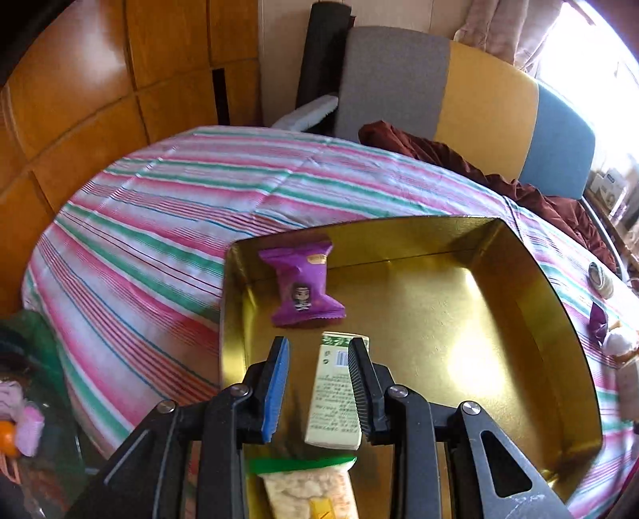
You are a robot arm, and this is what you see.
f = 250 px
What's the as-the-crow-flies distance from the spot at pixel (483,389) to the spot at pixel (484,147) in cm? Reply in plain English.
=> Straight-line distance, the spot at pixel (483,389) to the spot at pixel (484,147): 88.7 cm.
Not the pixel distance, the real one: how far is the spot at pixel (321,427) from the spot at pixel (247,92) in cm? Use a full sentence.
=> The Euclidean distance from the spot at pixel (321,427) to the spot at pixel (247,92) measures 128.8 cm.
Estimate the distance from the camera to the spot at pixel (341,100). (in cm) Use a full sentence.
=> The distance from the camera to the spot at pixel (341,100) is 73.6 cm.
